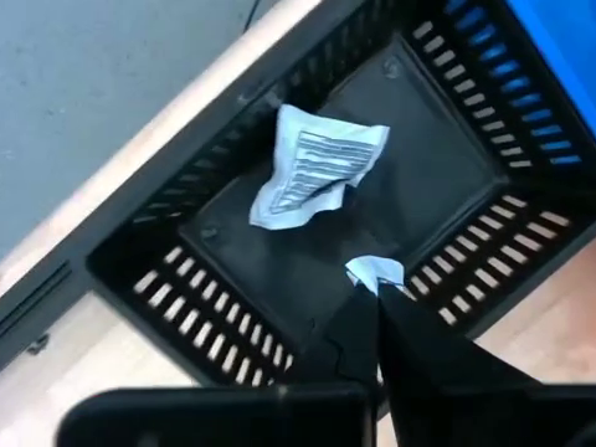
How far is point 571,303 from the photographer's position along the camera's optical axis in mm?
189

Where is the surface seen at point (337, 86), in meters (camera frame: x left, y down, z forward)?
(-0.016, -0.056, 0.164)

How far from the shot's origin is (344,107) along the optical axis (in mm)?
166

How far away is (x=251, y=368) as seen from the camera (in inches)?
6.03

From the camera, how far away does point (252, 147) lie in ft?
0.520

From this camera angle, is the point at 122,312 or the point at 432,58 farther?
the point at 432,58

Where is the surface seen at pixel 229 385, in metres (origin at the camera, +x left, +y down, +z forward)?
(0.023, 0.055, 0.139)

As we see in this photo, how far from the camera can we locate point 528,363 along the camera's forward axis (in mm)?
195

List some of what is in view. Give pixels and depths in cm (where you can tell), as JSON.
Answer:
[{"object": "small white packet", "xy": [371, 270]}, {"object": "crumpled packet", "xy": [311, 167], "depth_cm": 15.2}]

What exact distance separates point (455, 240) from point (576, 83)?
0.076m

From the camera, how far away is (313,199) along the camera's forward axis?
0.534 feet

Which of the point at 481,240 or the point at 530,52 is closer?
the point at 530,52

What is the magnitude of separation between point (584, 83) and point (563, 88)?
68 mm

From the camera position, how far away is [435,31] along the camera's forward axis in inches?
5.73

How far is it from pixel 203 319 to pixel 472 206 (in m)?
0.122

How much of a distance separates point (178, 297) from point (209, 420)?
0.388ft

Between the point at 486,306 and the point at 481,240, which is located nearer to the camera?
the point at 486,306

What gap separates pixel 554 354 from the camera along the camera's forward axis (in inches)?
7.64
